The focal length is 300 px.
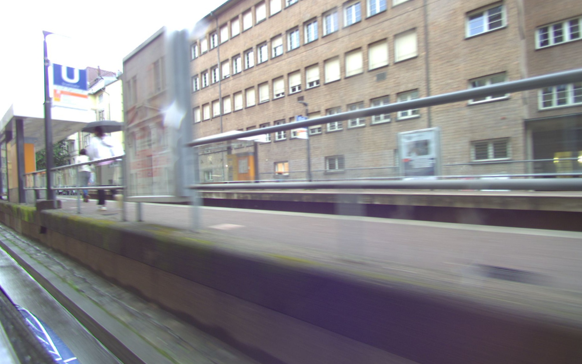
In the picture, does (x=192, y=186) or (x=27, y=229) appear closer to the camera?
(x=192, y=186)

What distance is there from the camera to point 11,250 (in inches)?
263

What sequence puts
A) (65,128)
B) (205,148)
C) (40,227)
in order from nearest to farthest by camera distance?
1. (205,148)
2. (40,227)
3. (65,128)

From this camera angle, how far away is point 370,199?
10.3 metres

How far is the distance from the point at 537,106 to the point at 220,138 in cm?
2147

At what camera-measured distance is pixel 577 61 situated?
122 centimetres

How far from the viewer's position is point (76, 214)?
5566mm

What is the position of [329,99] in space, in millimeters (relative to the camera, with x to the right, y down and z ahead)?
(248, -520, 1986)

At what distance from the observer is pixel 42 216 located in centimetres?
624

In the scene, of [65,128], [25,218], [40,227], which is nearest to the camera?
[40,227]

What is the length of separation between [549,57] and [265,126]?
65.4 inches

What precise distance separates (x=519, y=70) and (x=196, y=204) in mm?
2790

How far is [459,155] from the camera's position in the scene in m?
16.2

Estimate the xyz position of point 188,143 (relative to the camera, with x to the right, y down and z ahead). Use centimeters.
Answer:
(-104, -38, 306)

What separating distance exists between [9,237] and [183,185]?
8.65 metres

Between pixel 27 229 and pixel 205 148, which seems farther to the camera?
pixel 27 229

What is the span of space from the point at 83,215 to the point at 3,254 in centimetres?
351

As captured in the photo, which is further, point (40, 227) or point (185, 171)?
point (40, 227)

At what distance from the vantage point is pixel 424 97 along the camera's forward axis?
5.04 ft

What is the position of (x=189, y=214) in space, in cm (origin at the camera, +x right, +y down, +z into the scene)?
(-164, 51, 491)

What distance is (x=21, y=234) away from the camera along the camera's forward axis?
339 inches

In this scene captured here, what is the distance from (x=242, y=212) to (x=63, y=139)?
12011 millimetres

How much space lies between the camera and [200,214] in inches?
189
